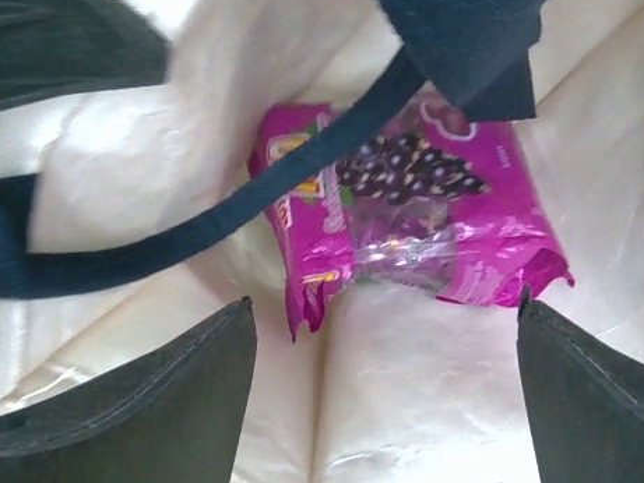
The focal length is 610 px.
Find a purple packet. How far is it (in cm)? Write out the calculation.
Location: (418, 217)
Endpoints: (278, 239), (531, 185)
Size in pixels = sqrt((531 - 278)^2 + (239 - 185)^2) = 259 px
Real size ≈ 12.9 cm
Distance from the camera = focal length * real size / size in pixels = 610 * 12.9 / 259 = 30.4 cm
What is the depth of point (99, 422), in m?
0.075
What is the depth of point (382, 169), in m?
0.303
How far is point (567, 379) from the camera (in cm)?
10.6
